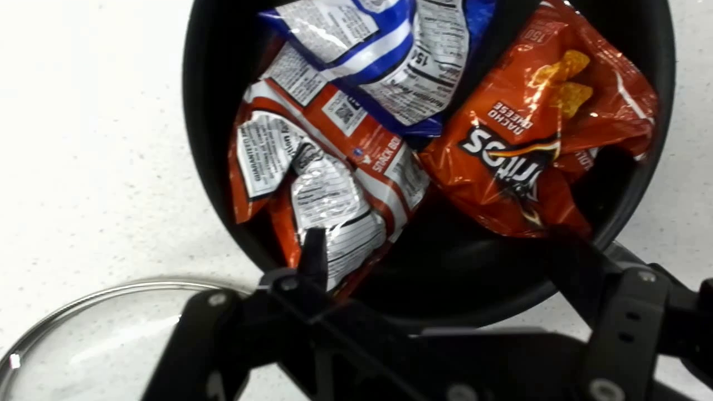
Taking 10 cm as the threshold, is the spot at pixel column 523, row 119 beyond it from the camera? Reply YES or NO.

YES.

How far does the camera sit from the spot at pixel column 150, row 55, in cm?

Its depth is about 25.8 cm.

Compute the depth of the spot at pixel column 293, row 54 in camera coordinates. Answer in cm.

Close to 24.1 cm.

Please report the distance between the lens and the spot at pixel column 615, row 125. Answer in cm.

Maybe 24.5 cm.

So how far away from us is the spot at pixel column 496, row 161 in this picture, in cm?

The depth is 25.2 cm.

